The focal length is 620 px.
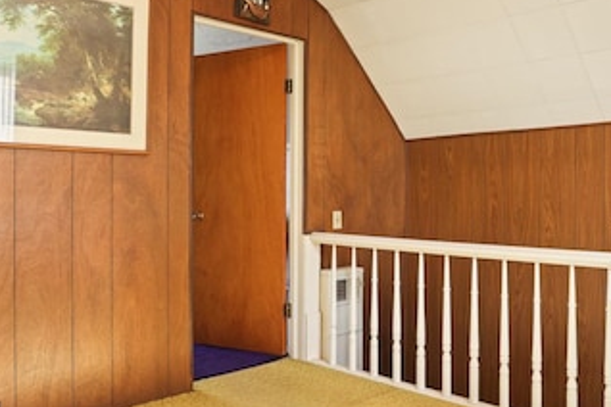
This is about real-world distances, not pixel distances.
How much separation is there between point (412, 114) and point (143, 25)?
1.74 m

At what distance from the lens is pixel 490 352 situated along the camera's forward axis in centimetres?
376

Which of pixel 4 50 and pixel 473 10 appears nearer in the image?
pixel 4 50

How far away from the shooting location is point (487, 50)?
10.5ft

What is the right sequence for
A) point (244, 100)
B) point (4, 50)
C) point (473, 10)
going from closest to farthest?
1. point (4, 50)
2. point (473, 10)
3. point (244, 100)

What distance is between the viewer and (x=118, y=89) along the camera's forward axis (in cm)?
287

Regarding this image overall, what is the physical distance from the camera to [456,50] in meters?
3.34

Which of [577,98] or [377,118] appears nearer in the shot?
[577,98]

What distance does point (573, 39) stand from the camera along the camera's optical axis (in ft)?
9.33

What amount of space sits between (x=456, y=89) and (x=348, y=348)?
1618mm

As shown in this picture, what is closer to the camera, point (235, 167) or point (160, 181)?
point (160, 181)

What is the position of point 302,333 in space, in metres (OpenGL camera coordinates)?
(0.00, -0.73, -3.56)

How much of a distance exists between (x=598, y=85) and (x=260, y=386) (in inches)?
89.3

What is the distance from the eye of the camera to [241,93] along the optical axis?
12.6ft

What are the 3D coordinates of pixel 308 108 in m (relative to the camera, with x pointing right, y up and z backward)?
(0.03, 0.55, -3.60)

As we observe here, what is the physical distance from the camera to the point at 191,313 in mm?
3121

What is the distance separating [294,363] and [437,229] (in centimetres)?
128

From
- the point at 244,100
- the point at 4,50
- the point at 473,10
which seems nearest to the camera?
the point at 4,50

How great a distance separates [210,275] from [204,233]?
0.89ft

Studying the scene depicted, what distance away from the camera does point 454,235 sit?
12.8 feet

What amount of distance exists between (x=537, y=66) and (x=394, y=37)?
0.85 m

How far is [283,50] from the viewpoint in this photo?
362 cm

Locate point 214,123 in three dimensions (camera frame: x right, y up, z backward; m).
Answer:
(-0.55, 0.50, -4.04)
